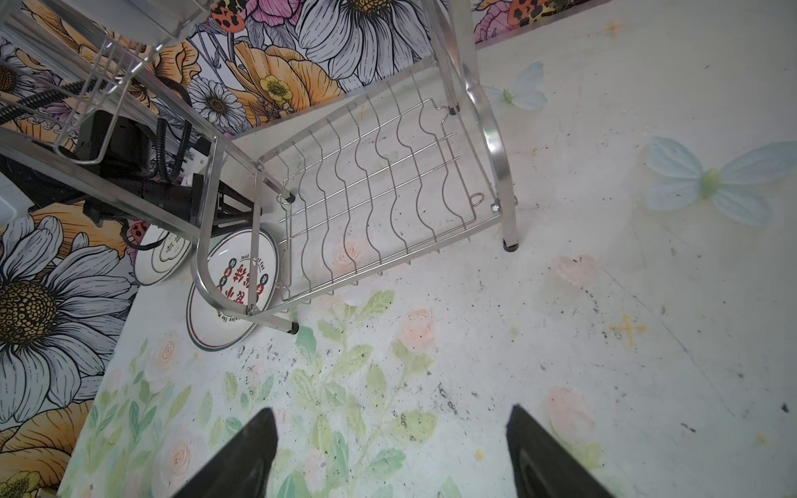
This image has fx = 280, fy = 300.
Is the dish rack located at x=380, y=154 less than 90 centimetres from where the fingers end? Yes
